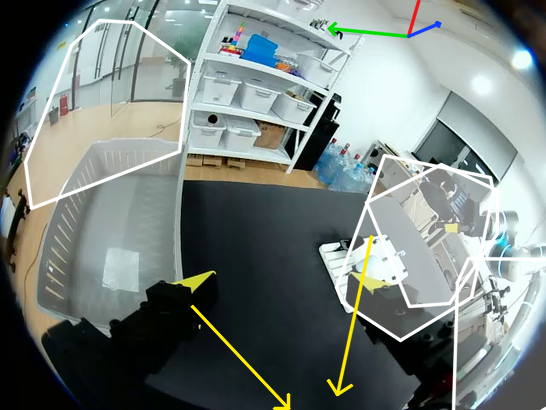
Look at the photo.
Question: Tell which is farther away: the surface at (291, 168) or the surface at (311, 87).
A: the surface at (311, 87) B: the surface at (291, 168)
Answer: B

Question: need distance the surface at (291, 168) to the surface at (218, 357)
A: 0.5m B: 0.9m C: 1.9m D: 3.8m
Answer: C

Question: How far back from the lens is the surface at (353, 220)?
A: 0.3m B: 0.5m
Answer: B

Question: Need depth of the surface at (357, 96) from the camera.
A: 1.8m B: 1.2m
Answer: A

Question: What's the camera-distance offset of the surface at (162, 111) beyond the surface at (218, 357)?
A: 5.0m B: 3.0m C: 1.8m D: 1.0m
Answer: C

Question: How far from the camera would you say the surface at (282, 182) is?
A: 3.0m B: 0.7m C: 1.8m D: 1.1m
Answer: C

